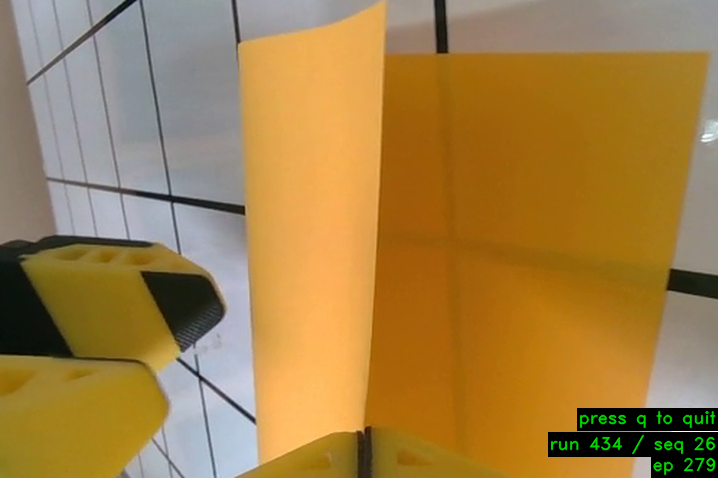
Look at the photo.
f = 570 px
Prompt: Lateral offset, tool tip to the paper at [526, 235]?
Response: Right: 3.4 centimeters

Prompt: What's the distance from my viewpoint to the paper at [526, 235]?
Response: Approx. 11.8 centimeters

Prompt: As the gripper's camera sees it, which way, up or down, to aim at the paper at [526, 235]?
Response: Up

